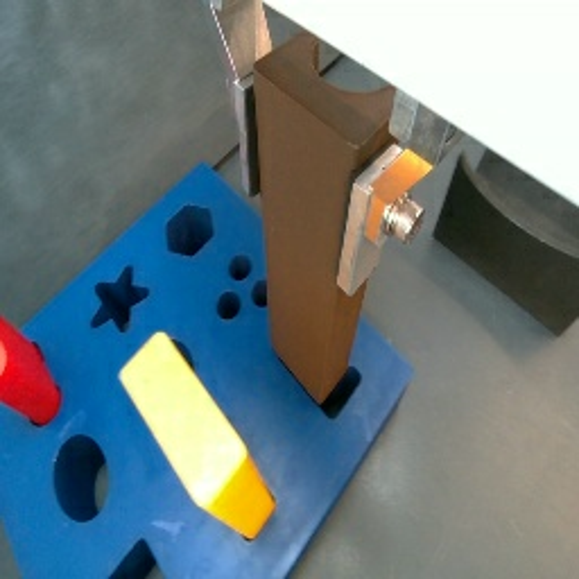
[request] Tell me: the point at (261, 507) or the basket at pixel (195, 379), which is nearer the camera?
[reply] I'd need a view that shows the basket, and this one doesn't.
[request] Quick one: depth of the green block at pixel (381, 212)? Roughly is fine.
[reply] I don't see the green block anywhere in the frame.
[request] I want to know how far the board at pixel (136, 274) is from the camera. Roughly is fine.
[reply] 28 cm
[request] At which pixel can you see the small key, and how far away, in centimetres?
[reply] I can't see the small key here.
